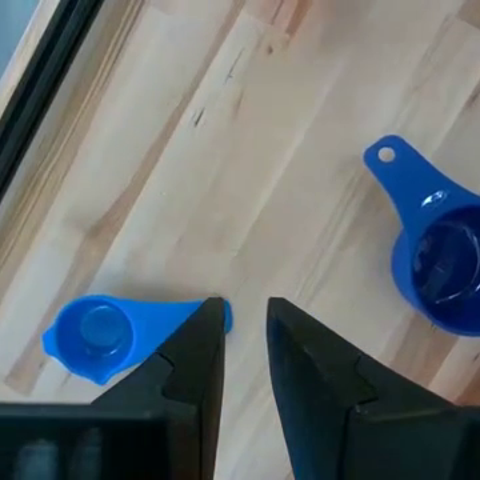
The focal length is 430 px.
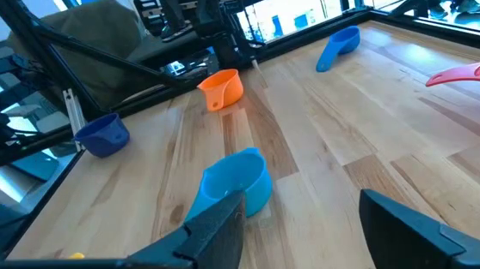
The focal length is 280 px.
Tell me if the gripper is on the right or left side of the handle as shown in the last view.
left

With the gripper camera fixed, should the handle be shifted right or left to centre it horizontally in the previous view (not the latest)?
left

